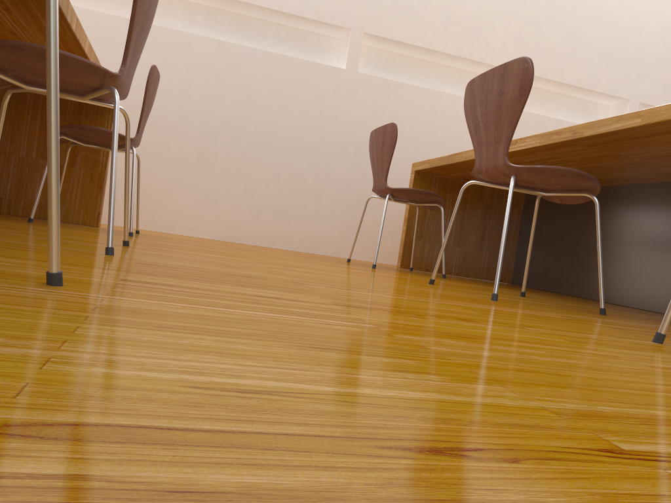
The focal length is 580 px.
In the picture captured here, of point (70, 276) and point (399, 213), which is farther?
point (399, 213)

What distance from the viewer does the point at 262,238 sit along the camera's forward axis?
3.66m

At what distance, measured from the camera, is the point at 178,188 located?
3.51 m

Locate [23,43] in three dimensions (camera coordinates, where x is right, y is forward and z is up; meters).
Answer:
(-0.62, 1.15, 0.41)

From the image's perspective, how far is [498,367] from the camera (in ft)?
1.82

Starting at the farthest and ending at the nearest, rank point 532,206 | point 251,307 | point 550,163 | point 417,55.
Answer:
point 417,55 → point 532,206 → point 550,163 → point 251,307

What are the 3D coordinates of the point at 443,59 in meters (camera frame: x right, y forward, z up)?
(0.75, 4.07, 1.34)

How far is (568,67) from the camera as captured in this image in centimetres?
418

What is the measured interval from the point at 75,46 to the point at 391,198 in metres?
1.56

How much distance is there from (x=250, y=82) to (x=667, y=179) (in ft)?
7.74

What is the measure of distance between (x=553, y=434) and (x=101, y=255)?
101 centimetres

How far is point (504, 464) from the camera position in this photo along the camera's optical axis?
0.28 m

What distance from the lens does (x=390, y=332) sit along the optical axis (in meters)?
0.68

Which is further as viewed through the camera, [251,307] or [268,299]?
[268,299]

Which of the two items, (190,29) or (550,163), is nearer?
(550,163)

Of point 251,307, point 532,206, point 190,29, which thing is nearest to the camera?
point 251,307

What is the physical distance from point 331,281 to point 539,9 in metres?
3.53

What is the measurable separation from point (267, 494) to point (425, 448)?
0.34 ft

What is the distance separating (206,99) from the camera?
3.53 m

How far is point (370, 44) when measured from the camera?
397 cm

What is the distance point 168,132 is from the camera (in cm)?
348

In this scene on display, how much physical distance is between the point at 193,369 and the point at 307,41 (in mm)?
3814

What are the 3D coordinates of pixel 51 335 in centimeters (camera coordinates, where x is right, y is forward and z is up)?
(-20, 41, -6)
